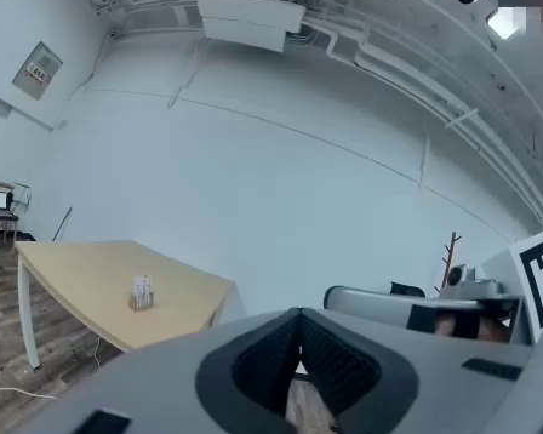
What's the distance to the card holder at [141, 296] from the camera position? A rough figure will do. Don't use digits. sixty-four centimetres
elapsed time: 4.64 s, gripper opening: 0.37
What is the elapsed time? 4.64 s
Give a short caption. A gripper faces a table in a white room.
Roughly how far is the surface at [309, 260] from the surface at [394, 252] in the actual scene? A rough figure will do. Don't use digits. eighty centimetres
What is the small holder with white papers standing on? Table
How far back from the lens is the surface at [415, 270]? A rough figure will do. Don't use digits. one hundred forty centimetres
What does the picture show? A wide-angle view from a gripper shows a light wood table with a small holder of white cards or papers on it, in a white-walled room with pipes along the ceiling.
